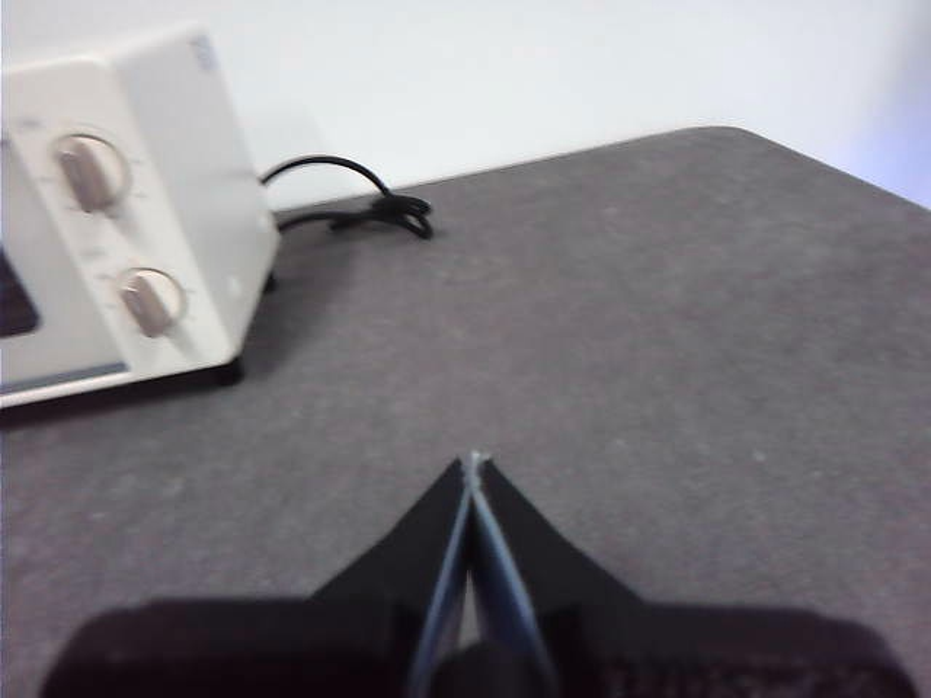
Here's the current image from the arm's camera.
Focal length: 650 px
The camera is 226 mm above the work surface.
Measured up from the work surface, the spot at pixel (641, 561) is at 0 mm.
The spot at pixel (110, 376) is 33 mm above the work surface.
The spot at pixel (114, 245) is 114 mm above the work surface.
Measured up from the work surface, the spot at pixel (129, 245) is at 113 mm.
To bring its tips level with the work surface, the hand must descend 135 mm.
